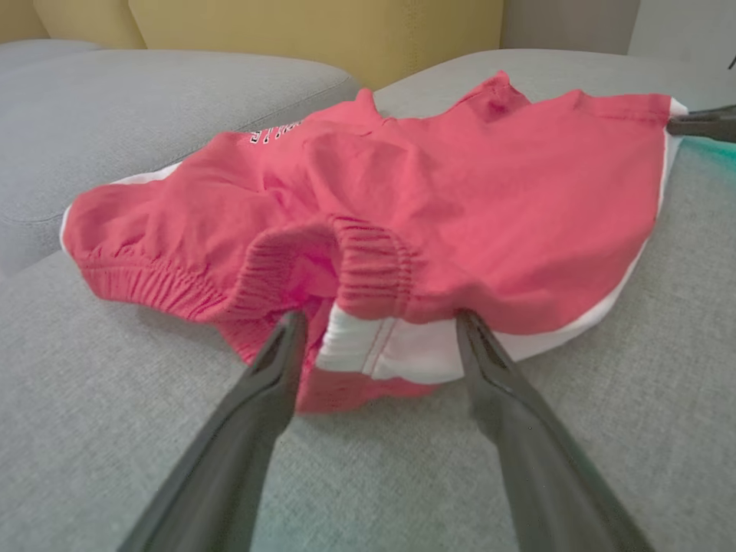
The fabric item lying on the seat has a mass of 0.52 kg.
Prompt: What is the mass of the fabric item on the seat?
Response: 0.52 kg

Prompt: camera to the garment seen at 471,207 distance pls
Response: 183 mm.

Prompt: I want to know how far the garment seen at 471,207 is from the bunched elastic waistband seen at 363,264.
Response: 106 mm.

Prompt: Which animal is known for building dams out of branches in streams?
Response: The beaver

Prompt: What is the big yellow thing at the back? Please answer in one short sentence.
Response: It looks like the backrest of a sofa.

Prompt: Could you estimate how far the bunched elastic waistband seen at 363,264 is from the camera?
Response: 96 mm.

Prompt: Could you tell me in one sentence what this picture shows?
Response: A gripper's two dark fingers reach toward a crumpled pinkish-red garment with white trim lying on a grey cushioned seat with a yellow cushion behind it.

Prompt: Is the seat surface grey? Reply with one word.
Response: Yes

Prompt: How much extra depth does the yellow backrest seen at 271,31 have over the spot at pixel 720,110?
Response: 583 mm.

